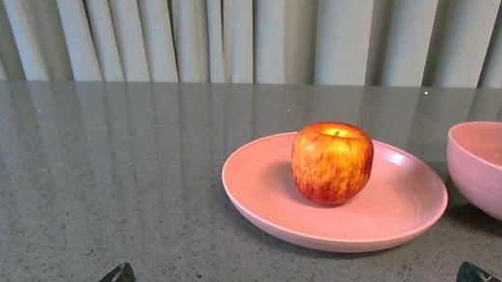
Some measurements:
Query: whats the distance gripper tips -> the apple
Tell me briefly.
Result: Close to 0.210 meters.
Query: Camera view: the bowl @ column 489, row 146 left or right of the gripper? Tell me briefly.
Result: Going by the photo, right.
Query: how far forward must the claw go to be level with the plate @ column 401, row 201
Tell me briefly.
Result: It's 0.212 meters.
